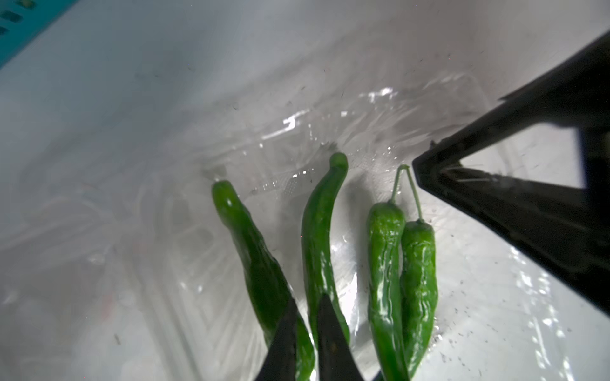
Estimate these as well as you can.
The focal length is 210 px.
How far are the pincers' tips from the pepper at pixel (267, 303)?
1.7 cm
